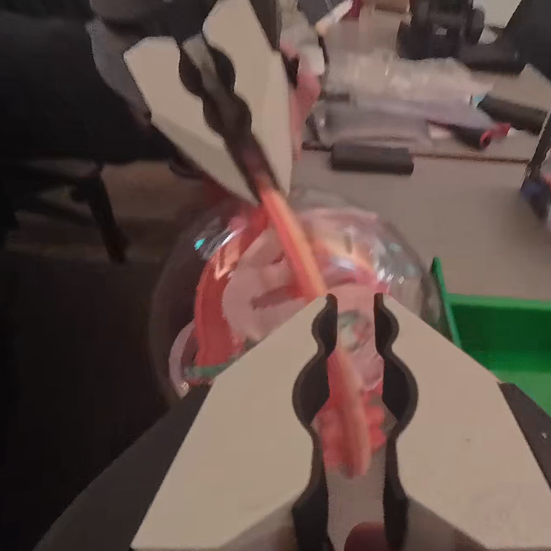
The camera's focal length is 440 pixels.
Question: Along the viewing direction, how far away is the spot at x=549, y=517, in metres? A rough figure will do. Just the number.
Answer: 0.06

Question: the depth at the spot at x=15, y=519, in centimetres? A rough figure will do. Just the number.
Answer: 31

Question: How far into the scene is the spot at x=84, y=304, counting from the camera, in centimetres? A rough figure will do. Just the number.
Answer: 47

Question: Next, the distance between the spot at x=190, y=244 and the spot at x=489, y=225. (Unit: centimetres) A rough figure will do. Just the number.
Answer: 52

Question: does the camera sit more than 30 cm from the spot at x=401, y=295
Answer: No.

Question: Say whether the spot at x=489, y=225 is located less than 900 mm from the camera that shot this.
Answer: Yes.

